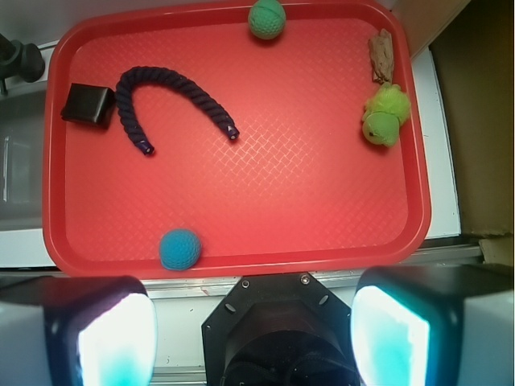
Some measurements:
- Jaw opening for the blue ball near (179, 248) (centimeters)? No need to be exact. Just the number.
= 4
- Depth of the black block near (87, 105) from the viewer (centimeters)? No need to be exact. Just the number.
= 28
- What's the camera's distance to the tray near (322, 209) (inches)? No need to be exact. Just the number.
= 11
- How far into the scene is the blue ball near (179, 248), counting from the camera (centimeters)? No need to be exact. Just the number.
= 25
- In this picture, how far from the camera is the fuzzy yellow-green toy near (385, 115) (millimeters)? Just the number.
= 264
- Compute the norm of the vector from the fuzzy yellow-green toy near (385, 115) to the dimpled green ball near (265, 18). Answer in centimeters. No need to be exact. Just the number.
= 16
